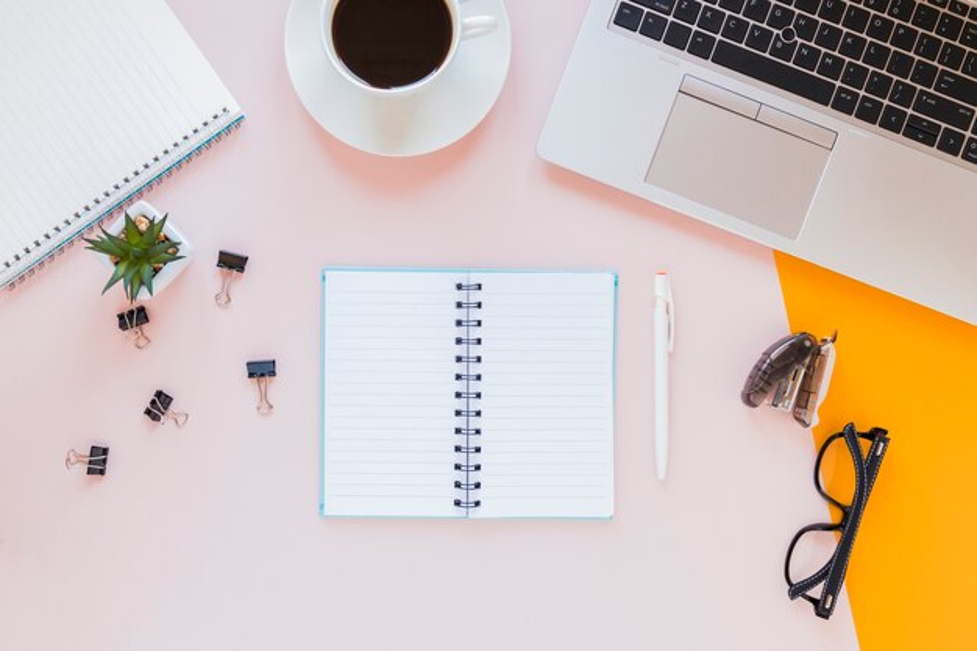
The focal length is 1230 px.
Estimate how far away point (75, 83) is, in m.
0.853
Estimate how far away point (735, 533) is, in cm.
88.4
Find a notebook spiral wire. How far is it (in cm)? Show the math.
Position in the image: (468, 395)
Edge pixels: (467, 508), (468, 283)
Span in pixels = sqrt((468 - 467)^2 + (508 - 283)^2) = 225 px
True span ≈ 16.0 cm
Depth = focal length * true span / span in pixels = 1230 * 16.0 / 225 = 87.5 cm
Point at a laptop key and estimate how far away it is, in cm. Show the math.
Position in the image: (773, 72)
Edge pixels: (715, 50), (832, 96)
Span in pixels = sqrt((832 - 715)^2 + (96 - 50)^2) = 126 px
True span ≈ 8.5 cm
Depth = focal length * true span / span in pixels = 1230 * 8.5 / 126 = 83.0 cm
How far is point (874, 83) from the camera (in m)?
0.826
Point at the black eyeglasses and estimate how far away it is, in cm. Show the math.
Position in the image: (848, 515)
Edge pixels: (815, 612), (863, 433)
Span in pixels = sqrt((863 - 815)^2 + (612 - 433)^2) = 185 px
True span ≈ 13.1 cm
Depth = focal length * true span / span in pixels = 1230 * 13.1 / 185 = 87.1 cm
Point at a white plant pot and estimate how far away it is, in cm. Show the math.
Position in the image: (169, 233)
Edge pixels: (130, 206), (172, 281)
Span in pixels = sqrt((172 - 130)^2 + (281 - 206)^2) = 86 px
True span ≈ 6.0 cm
Depth = focal length * true span / span in pixels = 1230 * 6.0 / 86 = 85.8 cm
